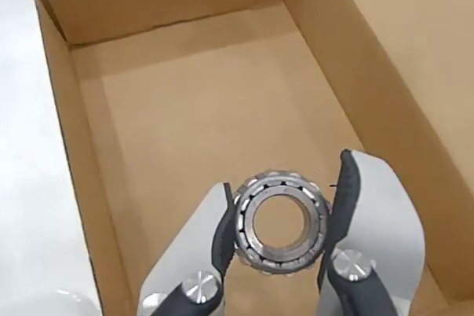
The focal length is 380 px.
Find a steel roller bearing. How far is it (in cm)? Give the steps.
Position in the image: (302, 252)
Endpoints: (281, 170), (281, 273)
Span in the image = 273 − 170 = 103 px
True span ≈ 3.2 cm
Depth = focal length × true span / span in the image = 380 × 3.2 / 103 = 11.8 cm
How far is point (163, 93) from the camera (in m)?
0.305
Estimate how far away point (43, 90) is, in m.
0.307
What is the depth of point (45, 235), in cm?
26.1
